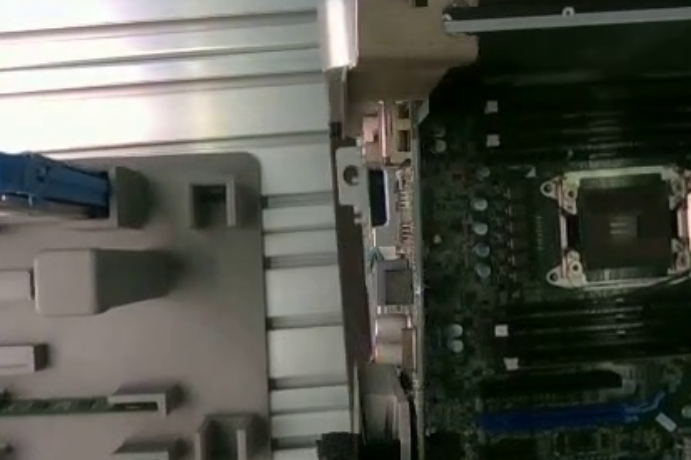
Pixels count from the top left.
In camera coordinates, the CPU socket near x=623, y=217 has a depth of 16.2 inches.
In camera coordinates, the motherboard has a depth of 16.3 inches.
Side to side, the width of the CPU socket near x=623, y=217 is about 3.1 inches.
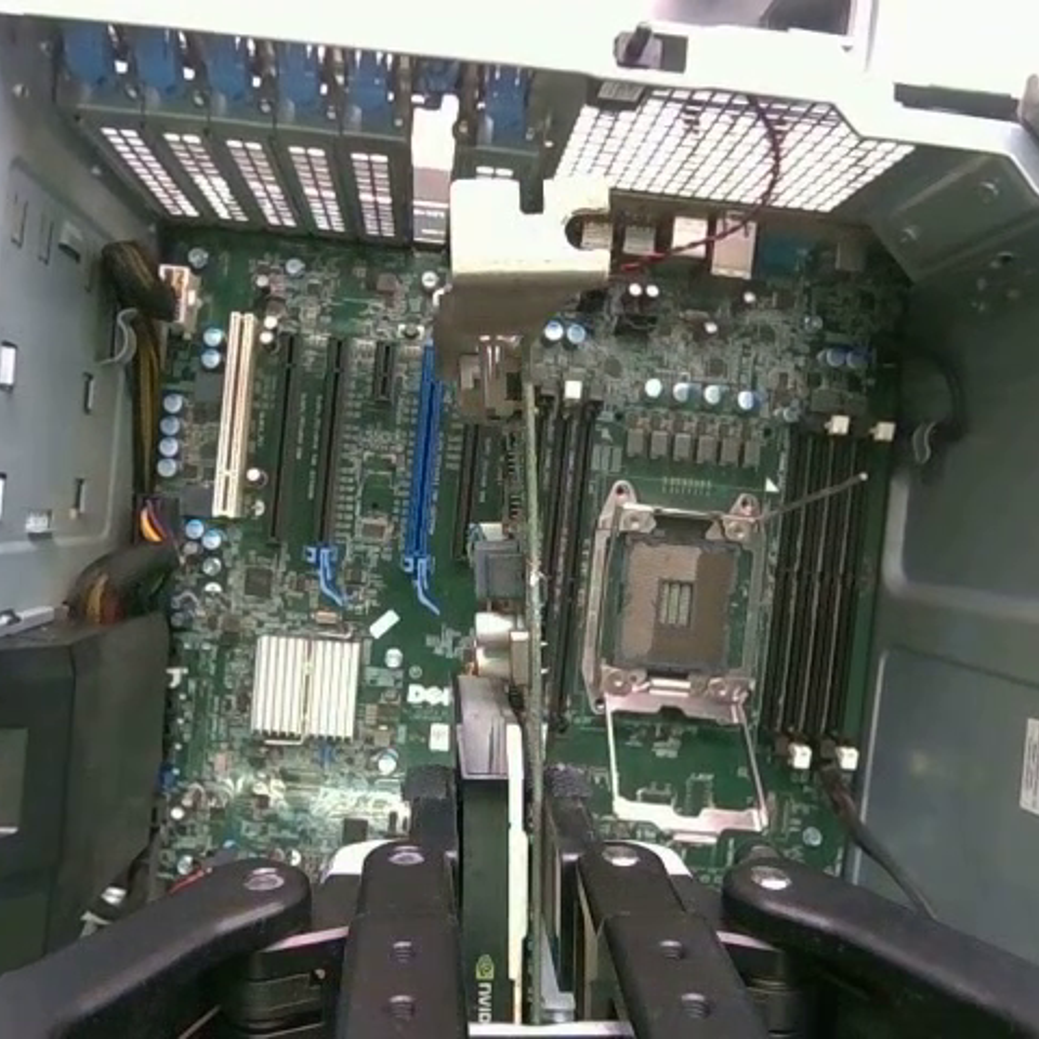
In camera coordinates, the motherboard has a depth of 14.6 inches.
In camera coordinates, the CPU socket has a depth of 14.7 inches.
